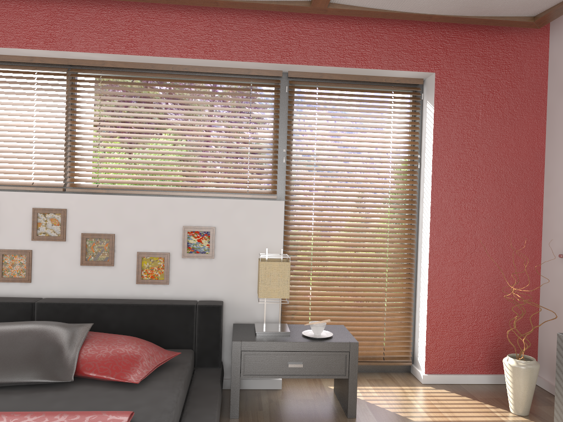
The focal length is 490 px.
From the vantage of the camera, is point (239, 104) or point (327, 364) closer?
point (327, 364)

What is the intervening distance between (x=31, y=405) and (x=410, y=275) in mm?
2460

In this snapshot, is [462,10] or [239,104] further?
[239,104]

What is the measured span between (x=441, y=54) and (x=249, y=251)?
185 centimetres

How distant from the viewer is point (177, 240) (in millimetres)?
3055

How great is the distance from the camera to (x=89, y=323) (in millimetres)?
2831

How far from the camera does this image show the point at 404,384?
10.7ft

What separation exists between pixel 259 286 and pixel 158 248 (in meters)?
0.72

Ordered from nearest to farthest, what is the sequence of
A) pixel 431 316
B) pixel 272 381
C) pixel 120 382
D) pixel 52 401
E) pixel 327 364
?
1. pixel 52 401
2. pixel 120 382
3. pixel 327 364
4. pixel 272 381
5. pixel 431 316

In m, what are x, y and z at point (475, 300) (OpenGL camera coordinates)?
(1.32, -0.61, -3.33)

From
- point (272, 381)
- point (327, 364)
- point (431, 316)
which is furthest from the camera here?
point (431, 316)

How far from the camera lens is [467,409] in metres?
2.88

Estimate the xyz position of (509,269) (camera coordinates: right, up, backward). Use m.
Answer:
(1.56, -0.40, -3.34)

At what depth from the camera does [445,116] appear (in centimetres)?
329

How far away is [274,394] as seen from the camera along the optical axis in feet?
9.87

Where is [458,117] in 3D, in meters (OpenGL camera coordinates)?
(1.20, 0.63, -3.30)

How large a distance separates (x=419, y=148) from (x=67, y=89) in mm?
2470

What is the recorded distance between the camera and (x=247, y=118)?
3.42 meters

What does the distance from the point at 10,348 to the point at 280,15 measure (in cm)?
247

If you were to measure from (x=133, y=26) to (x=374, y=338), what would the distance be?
265cm

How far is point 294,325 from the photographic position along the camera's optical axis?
120 inches

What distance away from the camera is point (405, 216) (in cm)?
347

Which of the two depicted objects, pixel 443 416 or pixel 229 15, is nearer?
pixel 443 416
